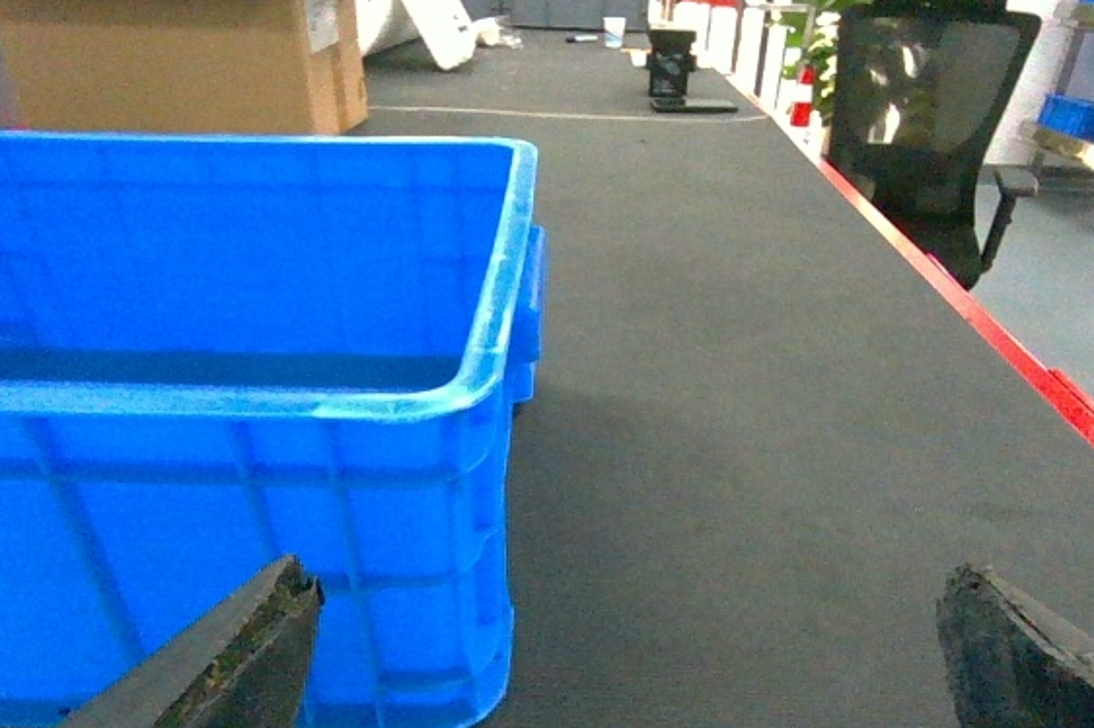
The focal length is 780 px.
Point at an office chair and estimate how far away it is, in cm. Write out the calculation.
Position in the image: (929, 100)
Edge pixels: (836, 95), (999, 119)
Apparent size = √((999 − 836)² + (119 − 95)²) = 165 px
Real size ≈ 43.1 cm
Depth = focal length × real size ÷ apparent size = 780 × 43.1 ÷ 165 = 203.7 cm
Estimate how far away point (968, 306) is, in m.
0.73
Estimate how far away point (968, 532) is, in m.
0.45
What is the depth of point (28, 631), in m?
0.28
